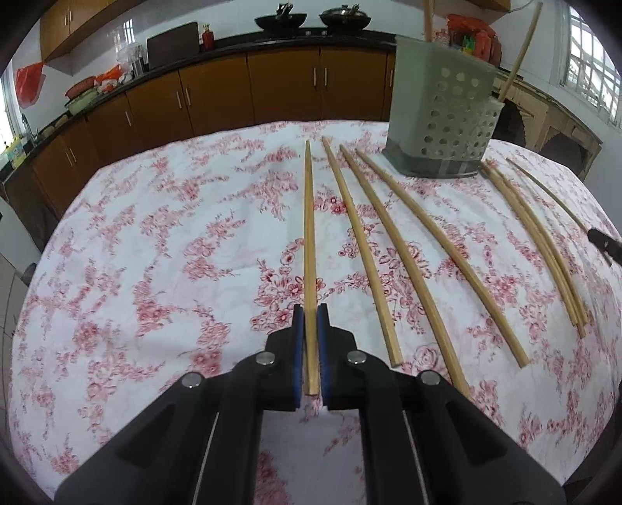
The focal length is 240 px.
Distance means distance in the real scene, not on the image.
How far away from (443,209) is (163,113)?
1487 millimetres

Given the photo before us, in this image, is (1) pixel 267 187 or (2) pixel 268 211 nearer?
(2) pixel 268 211

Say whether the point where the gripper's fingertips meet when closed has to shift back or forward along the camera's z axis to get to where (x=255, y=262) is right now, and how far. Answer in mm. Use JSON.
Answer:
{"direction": "forward", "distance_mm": 32}

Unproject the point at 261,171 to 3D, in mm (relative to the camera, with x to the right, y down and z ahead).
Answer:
(-50, -85, 234)

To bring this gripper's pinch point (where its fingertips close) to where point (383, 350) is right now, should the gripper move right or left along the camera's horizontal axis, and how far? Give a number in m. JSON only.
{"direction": "right", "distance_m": 0.042}

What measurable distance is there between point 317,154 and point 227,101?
118.1cm

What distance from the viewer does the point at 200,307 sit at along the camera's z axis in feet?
0.459

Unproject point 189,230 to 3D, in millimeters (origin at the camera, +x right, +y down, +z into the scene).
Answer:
(-102, -19, 183)

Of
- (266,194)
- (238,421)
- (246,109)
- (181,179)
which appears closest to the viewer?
(238,421)

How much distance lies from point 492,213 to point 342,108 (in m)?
1.280

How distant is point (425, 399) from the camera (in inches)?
2.12

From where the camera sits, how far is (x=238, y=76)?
96.3cm

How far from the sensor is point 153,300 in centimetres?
14.2

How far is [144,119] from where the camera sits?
0.997 m

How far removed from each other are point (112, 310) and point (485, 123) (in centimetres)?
39.2

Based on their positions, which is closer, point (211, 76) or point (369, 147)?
point (369, 147)

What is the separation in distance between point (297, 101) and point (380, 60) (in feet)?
1.763

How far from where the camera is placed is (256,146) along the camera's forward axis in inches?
10.69

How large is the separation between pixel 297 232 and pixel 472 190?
0.204m

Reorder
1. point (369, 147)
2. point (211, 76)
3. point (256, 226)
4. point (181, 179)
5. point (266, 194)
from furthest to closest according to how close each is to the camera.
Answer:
point (211, 76) → point (369, 147) → point (181, 179) → point (266, 194) → point (256, 226)

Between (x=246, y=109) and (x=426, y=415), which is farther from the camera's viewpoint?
(x=246, y=109)

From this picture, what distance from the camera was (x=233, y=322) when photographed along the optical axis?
0.441ft

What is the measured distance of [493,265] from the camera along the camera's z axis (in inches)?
6.12

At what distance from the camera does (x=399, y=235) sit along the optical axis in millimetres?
172

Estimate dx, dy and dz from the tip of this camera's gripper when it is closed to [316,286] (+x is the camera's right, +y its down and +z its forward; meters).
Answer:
(0.004, -0.014, 0.020)

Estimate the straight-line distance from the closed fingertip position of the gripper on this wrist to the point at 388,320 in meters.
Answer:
0.047

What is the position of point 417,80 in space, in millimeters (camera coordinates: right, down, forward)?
(95, -153, 154)
